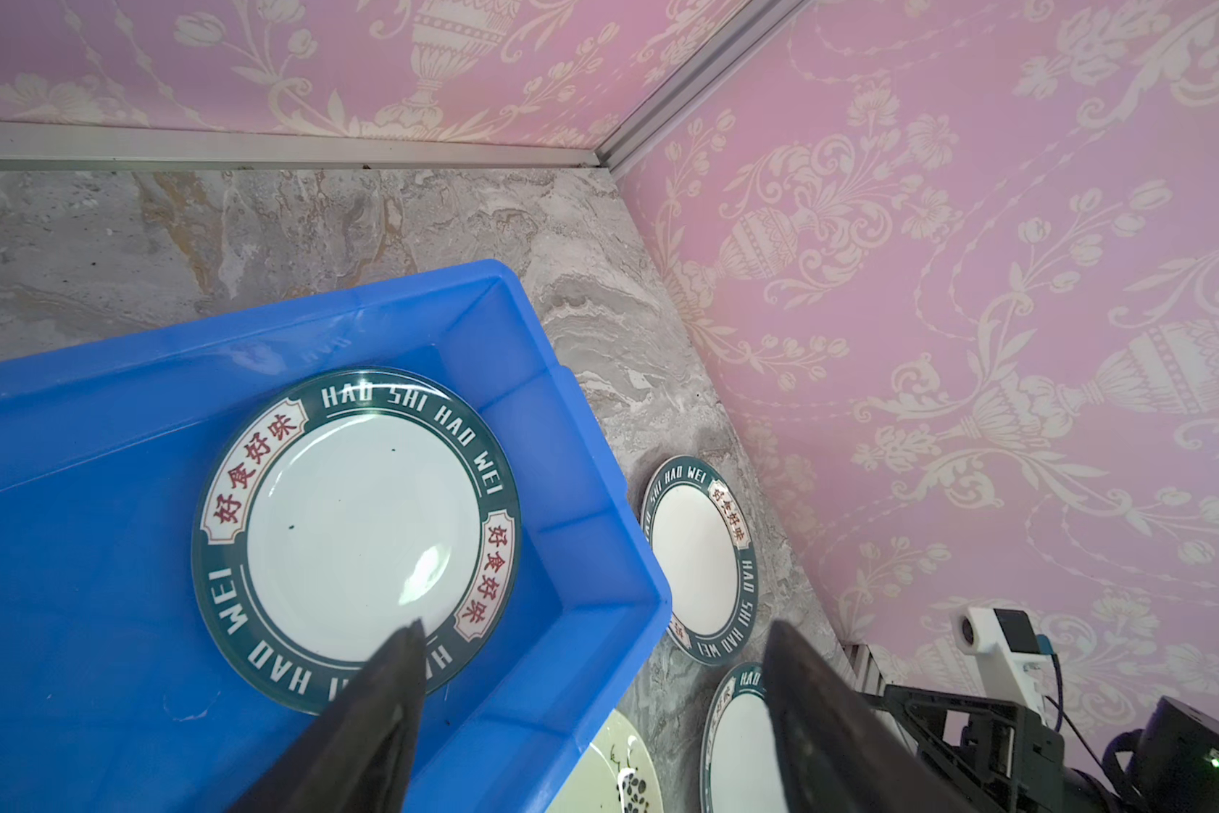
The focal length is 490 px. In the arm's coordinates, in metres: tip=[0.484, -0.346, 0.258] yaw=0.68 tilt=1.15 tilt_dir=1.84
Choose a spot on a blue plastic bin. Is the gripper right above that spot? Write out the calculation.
Blue plastic bin: at (76, 696)
Spot straight below the gripper: (290, 667)
Gap right in the image ≈ -0.071 m
Gap up in the image ≈ -0.010 m
Image right, in the arm's axes = (cos(yaw), sin(yaw)) = (cos(0.68), sin(0.68)) = (0.778, 0.629)
Image up, in the arm's axes = (-sin(yaw), cos(yaw)) = (-0.629, 0.778)
Move = gap right × image right + gap up × image up = -0.071 × (0.778, 0.629) + (-0.010) × (-0.629, 0.778) = (-0.049, -0.052) m
Goal = tip + move = (0.484, -0.346) + (-0.049, -0.052) = (0.435, -0.398) m
Distance to move = √((-0.049)² + (-0.052)²) = 0.071 m
Lined up (within 0.02 m)? 0.071 ≥ 0.02, so no
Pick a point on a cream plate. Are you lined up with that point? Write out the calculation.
Cream plate: at (612, 784)
Spot straight below the gripper: (290, 667)
Gap right in the image ≈ 0.233 m
Gap up in the image ≈ -0.068 m
Image right, in the arm's axes = (cos(yaw), sin(yaw)) = (cos(0.68), sin(0.68)) = (0.778, 0.629)
Image up, in the arm's axes = (-sin(yaw), cos(yaw)) = (-0.629, 0.778)
Move = gap right × image right + gap up × image up = 0.233 × (0.778, 0.629) + (-0.068) × (-0.629, 0.778) = (0.224, 0.094) m
Goal = tip + move = (0.484, -0.346) + (0.224, 0.094) = (0.708, -0.252) m
Distance to move = √(0.224² + 0.094²) = 0.243 m
Lined up (within 0.02 m)? 0.243 ≥ 0.02, so no
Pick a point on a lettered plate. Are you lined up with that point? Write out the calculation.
Lettered plate: at (356, 527)
Spot straight below the gripper: (290, 667)
Gap right in the image ≈ 0.019 m
Gap up in the image ≈ 0.065 m
Image right, in the arm's axes = (cos(yaw), sin(yaw)) = (cos(0.68), sin(0.68)) = (0.778, 0.629)
Image up, in the arm's axes = (-sin(yaw), cos(yaw)) = (-0.629, 0.778)
Move = gap right × image right + gap up × image up = 0.019 × (0.778, 0.629) + 0.065 × (-0.629, 0.778) = (-0.026, 0.063) m
Goal = tip + move = (0.484, -0.346) + (-0.026, 0.063) = (0.458, -0.283) m
Distance to move = √((-0.026)² + 0.063²) = 0.068 m
Lined up (within 0.02 m)? 0.068 ≥ 0.02, so no
